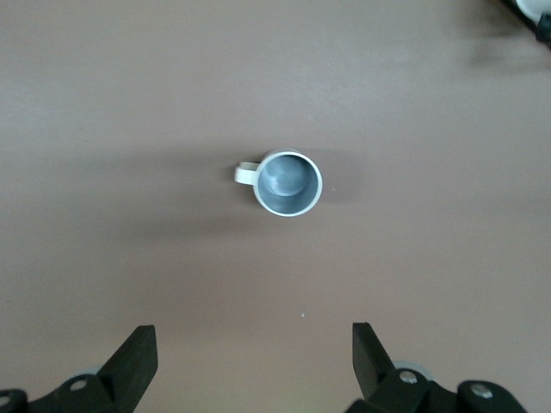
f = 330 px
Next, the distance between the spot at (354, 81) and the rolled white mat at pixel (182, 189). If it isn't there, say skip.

skip

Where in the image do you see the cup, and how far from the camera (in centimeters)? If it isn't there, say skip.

(287, 182), 50.2cm

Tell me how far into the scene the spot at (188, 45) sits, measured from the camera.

45.5cm

